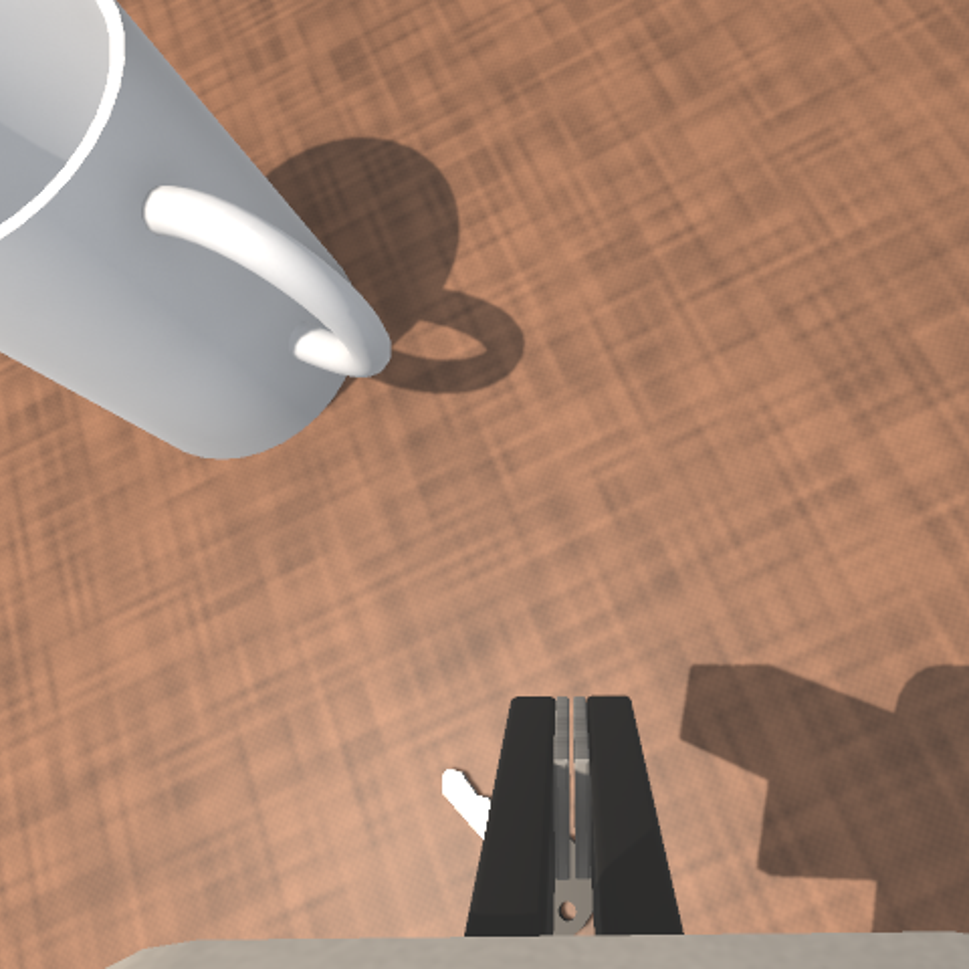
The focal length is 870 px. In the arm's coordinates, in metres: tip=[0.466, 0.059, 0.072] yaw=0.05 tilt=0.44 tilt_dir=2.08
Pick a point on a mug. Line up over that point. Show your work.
Mug: pixel (112, 225)
Going straight down, the gripper lands at: (628, 751)
Gap right in the picture ≈ -0.083 m
Gap up in the picture ≈ 0.096 m
Picture right, in the arm's axes = (cos(yaw), sin(yaw)) = (cos(0.05), sin(0.05)) = (0.999, 0.050)
Picture up, in the arm's axes = (-sin(yaw), cos(yaw)) = (-0.050, 0.999)
Move = gap right × picture right + gap up × picture up = -0.083 × (0.999, 0.050) + 0.096 × (-0.050, 0.999) = (-0.088, 0.092) m
Target = tip + move = (0.466, 0.059) + (-0.088, 0.092) = (0.378, 0.151) m
Distance to move = √((-0.088)² + 0.092²) = 0.127 m
Lined up before moving (within 0.02 m)? 0.127 ≥ 0.02, so no
